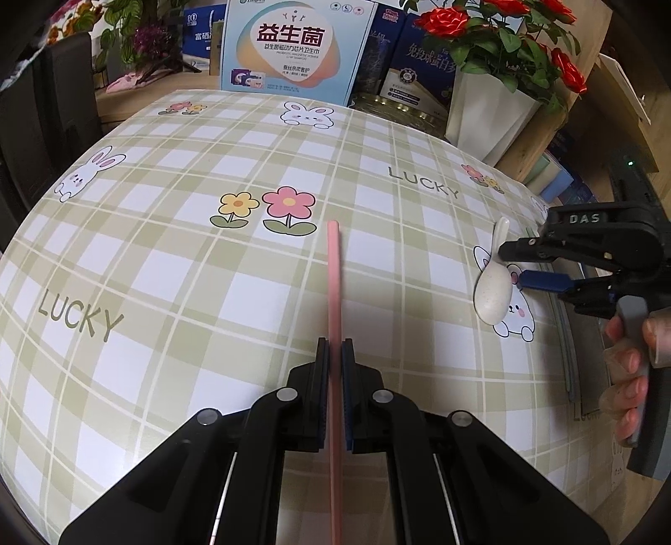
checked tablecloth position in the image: column 176, row 268
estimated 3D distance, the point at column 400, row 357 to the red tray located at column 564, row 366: no red tray in this image
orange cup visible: nope
